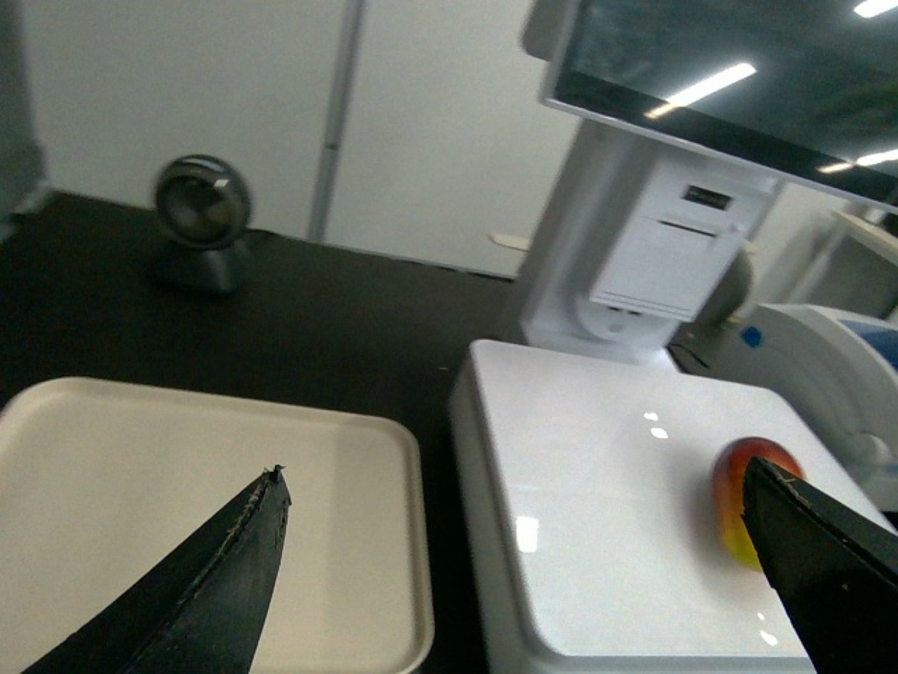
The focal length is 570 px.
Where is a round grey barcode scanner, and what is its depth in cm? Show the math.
Pixel: (204, 207)
Edges: (198, 290), (205, 155)
Span in the image = sqrt((205 - 198)^2 + (290 - 155)^2) = 135 px
Physical span: about 13.3 cm
Depth = focal length * physical span / span in the image = 570 * 13.3 / 135 = 56.2 cm
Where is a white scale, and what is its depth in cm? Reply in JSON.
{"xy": [622, 604], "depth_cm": 33.3}
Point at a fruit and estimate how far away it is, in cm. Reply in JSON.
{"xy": [727, 476], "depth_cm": 39.6}
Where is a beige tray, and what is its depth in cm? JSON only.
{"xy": [114, 469], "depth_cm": 40.2}
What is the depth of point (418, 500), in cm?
44.5
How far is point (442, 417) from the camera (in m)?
0.545
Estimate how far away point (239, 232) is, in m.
0.567
